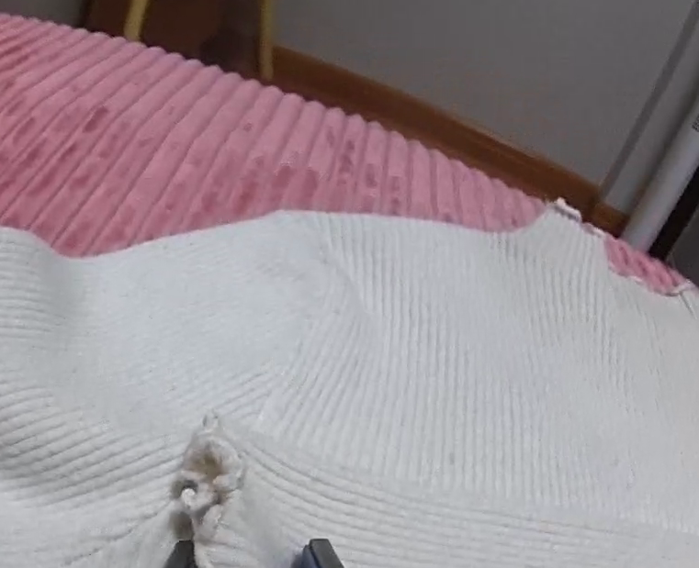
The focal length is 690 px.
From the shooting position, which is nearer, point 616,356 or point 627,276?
point 616,356

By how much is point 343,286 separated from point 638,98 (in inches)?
62.74

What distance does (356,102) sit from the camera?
5.802 feet

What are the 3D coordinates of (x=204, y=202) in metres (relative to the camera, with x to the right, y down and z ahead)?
(-0.060, -0.035, 0.285)

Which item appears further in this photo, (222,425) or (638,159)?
(638,159)

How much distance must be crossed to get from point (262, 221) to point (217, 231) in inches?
0.83

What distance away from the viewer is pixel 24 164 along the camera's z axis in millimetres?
270

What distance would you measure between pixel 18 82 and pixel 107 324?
193mm

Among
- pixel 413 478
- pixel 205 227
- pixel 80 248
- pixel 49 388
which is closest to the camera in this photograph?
pixel 49 388

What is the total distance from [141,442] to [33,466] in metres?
0.029

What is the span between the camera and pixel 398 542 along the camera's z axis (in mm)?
167

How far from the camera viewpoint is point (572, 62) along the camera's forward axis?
159.4 centimetres

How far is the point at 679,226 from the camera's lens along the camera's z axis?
1413mm

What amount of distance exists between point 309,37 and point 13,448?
171.5 cm

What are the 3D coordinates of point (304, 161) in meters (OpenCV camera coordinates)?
(-0.021, -0.060, 0.336)

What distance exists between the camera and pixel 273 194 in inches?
11.97

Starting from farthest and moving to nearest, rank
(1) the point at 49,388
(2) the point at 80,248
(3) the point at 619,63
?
1. (3) the point at 619,63
2. (2) the point at 80,248
3. (1) the point at 49,388

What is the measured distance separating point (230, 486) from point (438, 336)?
0.403 ft

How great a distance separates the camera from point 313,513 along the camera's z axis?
164 mm

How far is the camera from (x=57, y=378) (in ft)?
0.571

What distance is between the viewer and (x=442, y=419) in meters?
0.225

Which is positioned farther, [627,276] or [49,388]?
[627,276]

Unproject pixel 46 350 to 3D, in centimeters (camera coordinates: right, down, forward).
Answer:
(-8.4, 1.7, 17.9)
